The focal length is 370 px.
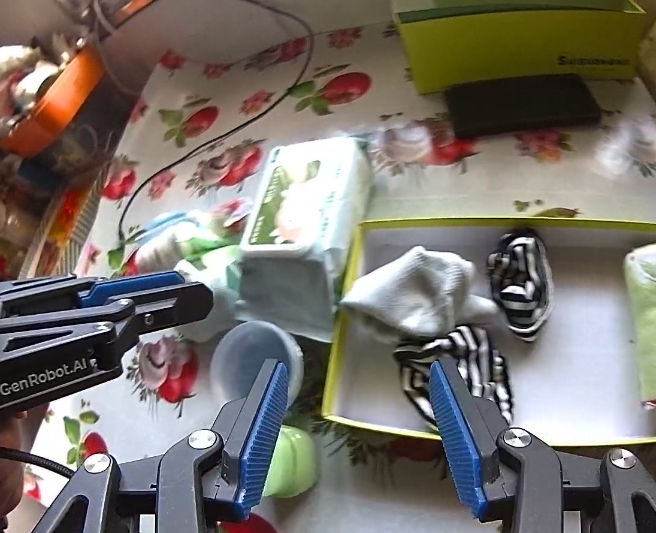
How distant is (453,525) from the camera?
197 mm

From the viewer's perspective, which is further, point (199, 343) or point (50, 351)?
point (199, 343)

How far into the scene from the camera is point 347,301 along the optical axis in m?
0.25

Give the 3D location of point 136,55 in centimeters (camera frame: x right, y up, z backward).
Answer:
(-38.0, 40.7, -56.1)

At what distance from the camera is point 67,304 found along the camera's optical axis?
0.16m

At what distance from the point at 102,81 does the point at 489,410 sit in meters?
0.82

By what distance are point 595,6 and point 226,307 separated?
0.46 m

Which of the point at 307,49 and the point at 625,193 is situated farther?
the point at 307,49

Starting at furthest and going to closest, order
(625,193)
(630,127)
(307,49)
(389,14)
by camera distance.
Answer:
(307,49)
(389,14)
(630,127)
(625,193)

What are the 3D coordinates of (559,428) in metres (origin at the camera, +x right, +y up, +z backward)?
(0.153, -0.109, -0.194)

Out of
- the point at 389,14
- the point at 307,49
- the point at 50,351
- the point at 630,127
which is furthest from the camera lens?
the point at 307,49

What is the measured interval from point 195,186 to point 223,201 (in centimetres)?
7.3

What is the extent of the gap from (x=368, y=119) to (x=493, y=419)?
14.54 inches

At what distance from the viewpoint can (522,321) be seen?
0.726 ft

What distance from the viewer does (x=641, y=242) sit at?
200mm

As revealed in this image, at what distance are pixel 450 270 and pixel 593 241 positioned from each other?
0.12 meters

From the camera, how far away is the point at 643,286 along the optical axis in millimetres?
183

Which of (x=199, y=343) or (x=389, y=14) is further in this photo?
(x=389, y=14)

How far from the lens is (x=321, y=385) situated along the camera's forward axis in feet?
0.91

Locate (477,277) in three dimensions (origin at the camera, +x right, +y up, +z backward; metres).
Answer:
(0.111, -0.008, -0.259)

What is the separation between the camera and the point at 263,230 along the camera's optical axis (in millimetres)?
282

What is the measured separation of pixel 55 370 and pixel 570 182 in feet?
1.19

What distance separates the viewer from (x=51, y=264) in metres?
0.58
